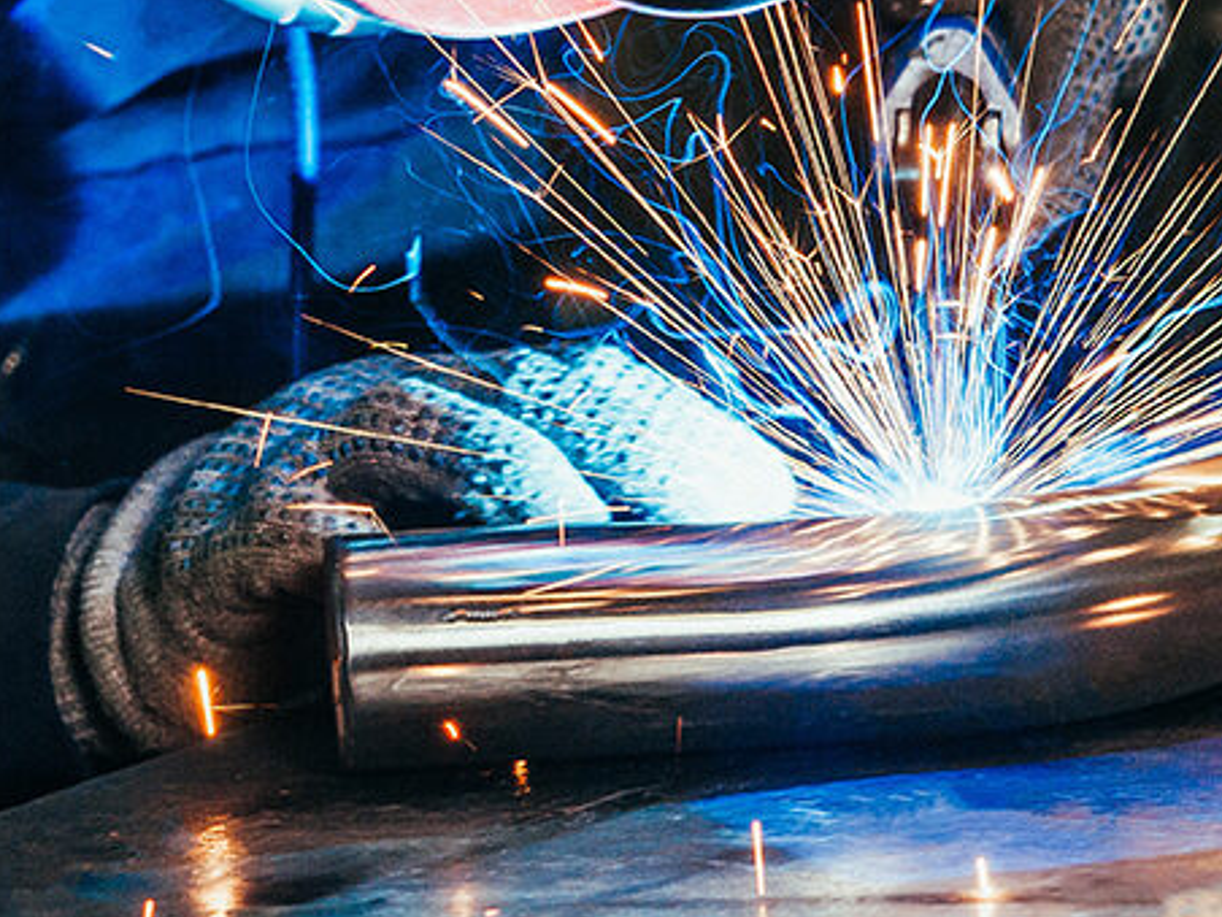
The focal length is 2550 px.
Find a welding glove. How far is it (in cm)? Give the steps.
Location: (366, 477)
Edge pixels: (58, 628), (690, 390)
Span in pixels = sqrt((690 - 58)^2 + (628 - 390)^2) = 675 px
Physical span ≈ 17.9 cm
Distance from the camera = focal length * physical span / span in pixels = 2550 * 17.9 / 675 = 67.6 cm
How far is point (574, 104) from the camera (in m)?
0.759
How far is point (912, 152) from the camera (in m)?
0.804
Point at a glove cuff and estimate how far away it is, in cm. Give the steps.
Location: (123, 628)
Edge pixels: (114, 758), (131, 485)
Span in pixels = sqrt((131 - 114)^2 + (758 - 485)^2) = 274 px
Physical span ≈ 7.3 cm
Distance from the camera = focal length * physical span / span in pixels = 2550 * 7.3 / 274 = 67.9 cm
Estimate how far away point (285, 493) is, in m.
0.649
